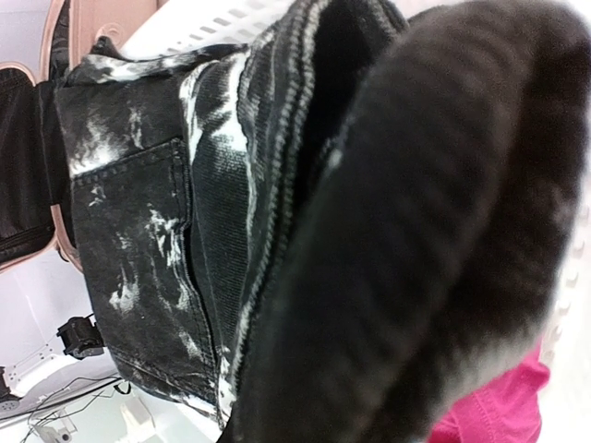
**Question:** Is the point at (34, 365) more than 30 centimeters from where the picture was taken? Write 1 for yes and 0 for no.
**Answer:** 1

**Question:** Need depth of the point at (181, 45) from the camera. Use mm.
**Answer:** About 125 millimeters.

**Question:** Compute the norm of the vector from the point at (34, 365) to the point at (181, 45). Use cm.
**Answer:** About 72.9 centimeters.

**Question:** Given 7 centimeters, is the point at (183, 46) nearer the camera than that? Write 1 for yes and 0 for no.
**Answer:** 0

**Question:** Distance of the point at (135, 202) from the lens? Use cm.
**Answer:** About 16.7 centimeters.

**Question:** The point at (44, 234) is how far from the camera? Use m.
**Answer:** About 0.523 meters.

